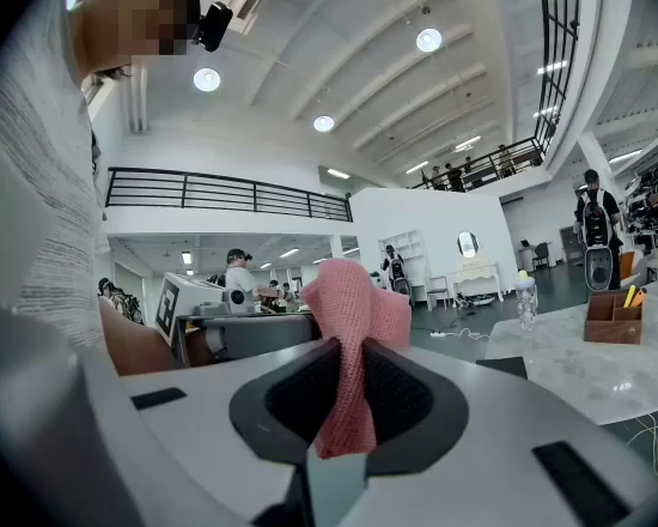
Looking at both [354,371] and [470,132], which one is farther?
[470,132]

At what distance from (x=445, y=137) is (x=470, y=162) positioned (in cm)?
150.6

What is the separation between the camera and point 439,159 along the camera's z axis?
5.205m

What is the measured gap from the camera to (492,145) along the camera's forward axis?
148.00 inches

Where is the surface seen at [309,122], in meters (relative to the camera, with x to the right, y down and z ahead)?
(-0.736, -4.403, 4.791)

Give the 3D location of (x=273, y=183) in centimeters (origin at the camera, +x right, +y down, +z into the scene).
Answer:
(-142.8, -196.4, 423.6)

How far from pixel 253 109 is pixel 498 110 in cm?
760.2

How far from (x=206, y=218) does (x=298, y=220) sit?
6.835ft

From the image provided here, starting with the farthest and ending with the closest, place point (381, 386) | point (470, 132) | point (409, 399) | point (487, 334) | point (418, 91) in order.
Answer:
1. point (470, 132)
2. point (418, 91)
3. point (487, 334)
4. point (381, 386)
5. point (409, 399)

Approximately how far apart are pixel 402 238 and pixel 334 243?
1.906 meters

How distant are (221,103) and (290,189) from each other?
314.0 cm

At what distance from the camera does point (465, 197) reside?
3.195 m

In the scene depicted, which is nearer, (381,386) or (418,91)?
(381,386)

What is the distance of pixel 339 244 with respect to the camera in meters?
5.177

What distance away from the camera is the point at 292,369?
70 millimetres

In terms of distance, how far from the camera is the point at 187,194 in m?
3.058

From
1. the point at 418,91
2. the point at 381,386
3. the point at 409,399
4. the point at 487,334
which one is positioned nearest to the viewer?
the point at 409,399

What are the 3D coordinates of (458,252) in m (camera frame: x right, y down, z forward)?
(2.823, -0.219, 3.343)

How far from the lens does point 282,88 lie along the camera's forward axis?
3530mm

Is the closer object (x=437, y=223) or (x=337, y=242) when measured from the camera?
(x=437, y=223)

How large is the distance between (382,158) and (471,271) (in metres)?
5.435

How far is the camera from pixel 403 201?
4.294 meters

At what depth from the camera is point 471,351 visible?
60.74 inches
